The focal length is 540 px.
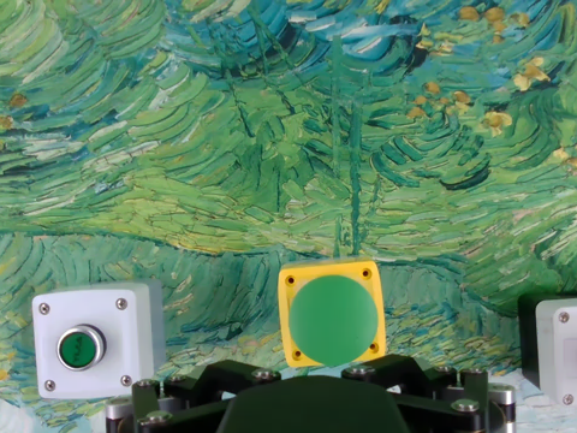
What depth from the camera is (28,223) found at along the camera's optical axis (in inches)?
17.94

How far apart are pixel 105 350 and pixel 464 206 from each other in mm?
296

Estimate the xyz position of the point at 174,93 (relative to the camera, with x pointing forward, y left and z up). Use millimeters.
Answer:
(451, 93, 101)

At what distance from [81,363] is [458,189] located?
313mm

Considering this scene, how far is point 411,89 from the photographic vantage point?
0.445 metres

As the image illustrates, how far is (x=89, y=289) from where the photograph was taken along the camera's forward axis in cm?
38.7

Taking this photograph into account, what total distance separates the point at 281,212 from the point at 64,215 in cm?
17.8

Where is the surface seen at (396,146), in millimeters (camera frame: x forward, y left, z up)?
(445, -89, 58)

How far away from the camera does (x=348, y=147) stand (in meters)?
0.447

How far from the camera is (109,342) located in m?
0.381

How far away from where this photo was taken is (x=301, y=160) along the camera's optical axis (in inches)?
17.64

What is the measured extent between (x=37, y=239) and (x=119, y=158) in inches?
3.71

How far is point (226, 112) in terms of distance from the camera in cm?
45.0

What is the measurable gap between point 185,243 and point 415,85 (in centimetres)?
22.9

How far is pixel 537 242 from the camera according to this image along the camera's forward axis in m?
0.442

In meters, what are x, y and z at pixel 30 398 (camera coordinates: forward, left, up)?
(0.456, 0.211, -0.149)

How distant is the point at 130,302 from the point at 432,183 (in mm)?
252

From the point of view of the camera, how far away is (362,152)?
17.57 inches
